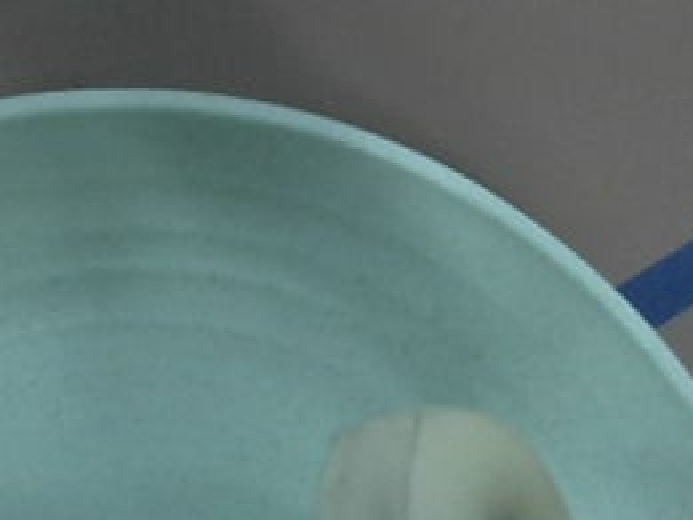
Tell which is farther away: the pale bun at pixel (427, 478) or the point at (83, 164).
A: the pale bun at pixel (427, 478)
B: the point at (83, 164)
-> B
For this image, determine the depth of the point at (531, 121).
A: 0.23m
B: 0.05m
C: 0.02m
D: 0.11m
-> A
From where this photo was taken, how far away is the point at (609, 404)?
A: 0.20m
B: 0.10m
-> A
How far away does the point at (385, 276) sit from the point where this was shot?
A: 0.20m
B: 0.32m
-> A
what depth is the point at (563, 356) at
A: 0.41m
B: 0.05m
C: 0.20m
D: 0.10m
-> C
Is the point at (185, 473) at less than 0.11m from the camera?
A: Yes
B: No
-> B
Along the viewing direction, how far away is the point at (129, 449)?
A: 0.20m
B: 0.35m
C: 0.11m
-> A
